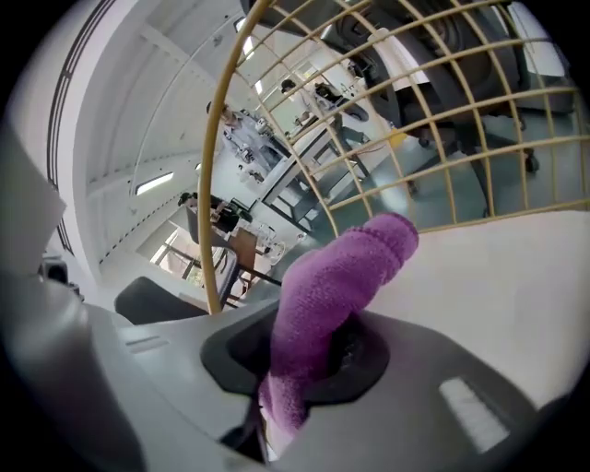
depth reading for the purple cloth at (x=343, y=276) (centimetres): 6.1
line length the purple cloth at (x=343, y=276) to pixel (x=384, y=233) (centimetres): 3.1
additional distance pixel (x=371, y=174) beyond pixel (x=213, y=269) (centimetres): 72.8
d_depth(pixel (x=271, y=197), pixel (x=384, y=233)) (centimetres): 82.6
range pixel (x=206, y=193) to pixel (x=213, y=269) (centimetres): 8.0
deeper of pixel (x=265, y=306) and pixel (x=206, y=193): pixel (x=206, y=193)
